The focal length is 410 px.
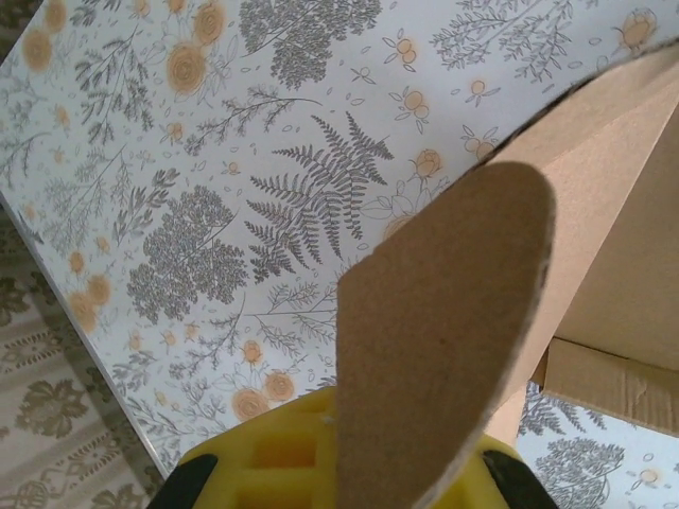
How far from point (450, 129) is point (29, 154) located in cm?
43.1

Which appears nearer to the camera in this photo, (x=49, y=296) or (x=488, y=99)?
(x=488, y=99)

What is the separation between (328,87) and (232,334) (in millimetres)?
227

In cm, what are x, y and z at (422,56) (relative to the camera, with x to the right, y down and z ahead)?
(5.4, -13.6, 28.1)

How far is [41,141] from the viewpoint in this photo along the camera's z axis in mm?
421

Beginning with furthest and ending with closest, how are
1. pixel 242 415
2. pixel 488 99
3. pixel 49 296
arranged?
1. pixel 49 296
2. pixel 242 415
3. pixel 488 99

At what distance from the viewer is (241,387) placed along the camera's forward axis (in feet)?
1.25

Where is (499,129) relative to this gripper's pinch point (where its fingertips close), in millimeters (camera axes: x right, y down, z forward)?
(101, -117, 178)

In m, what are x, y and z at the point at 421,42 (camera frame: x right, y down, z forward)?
(0.054, -0.145, 0.280)

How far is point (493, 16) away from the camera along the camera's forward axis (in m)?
0.26

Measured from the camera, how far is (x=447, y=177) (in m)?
0.29

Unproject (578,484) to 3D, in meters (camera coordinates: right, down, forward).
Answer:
(0.167, 0.163, 0.290)

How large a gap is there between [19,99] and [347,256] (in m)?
0.39

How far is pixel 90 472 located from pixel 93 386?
0.318ft

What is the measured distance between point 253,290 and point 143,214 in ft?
0.44

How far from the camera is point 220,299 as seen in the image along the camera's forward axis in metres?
0.37

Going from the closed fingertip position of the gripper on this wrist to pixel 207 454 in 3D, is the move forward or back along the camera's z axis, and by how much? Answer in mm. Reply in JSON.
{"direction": "back", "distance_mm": 30}

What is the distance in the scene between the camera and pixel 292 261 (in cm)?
34.1

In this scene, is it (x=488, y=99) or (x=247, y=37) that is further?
(x=247, y=37)

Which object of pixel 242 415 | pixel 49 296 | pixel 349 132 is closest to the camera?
pixel 349 132

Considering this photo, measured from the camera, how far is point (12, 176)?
0.45 m

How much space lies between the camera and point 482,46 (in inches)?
10.51

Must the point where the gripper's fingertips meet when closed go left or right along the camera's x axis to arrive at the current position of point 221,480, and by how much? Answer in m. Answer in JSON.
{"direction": "left", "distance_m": 0.019}

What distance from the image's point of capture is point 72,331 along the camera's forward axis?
1.690ft

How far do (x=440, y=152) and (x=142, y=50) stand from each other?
0.28 meters

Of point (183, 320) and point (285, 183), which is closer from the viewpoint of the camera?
point (285, 183)

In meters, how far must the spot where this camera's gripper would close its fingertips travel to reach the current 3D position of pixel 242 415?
0.33
